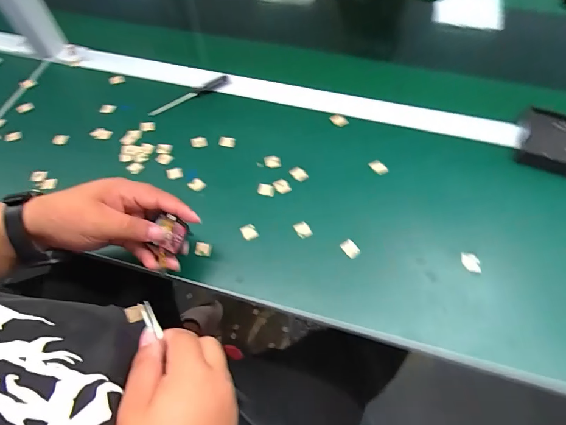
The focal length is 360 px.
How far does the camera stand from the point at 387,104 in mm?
536

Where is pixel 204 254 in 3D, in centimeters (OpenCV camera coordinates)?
(-9.6, 5.1, 43.5)

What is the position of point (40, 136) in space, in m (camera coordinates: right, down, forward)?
(-0.360, -0.112, 0.531)

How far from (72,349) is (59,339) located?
0.048ft

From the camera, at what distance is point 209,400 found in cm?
24.7

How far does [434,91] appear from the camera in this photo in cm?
54.4

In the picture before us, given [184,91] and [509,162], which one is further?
[184,91]

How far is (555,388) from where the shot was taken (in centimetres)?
35.3

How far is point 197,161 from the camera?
1.636ft

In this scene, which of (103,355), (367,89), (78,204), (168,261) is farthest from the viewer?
(367,89)

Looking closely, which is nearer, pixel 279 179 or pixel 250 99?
pixel 279 179

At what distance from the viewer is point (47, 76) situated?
596mm

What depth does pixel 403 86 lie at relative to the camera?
1.767 feet

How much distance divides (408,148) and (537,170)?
0.542 feet

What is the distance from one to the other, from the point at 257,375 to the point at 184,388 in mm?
340

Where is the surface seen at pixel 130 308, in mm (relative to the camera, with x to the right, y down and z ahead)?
(-131, 82, 307)

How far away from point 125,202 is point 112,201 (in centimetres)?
1.2

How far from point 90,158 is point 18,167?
9.9cm

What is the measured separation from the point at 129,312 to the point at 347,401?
433mm

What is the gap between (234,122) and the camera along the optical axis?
535 mm

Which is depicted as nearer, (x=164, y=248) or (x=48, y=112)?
(x=164, y=248)

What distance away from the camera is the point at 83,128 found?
535mm

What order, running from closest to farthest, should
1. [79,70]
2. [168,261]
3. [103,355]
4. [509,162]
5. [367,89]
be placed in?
[103,355], [168,261], [509,162], [367,89], [79,70]
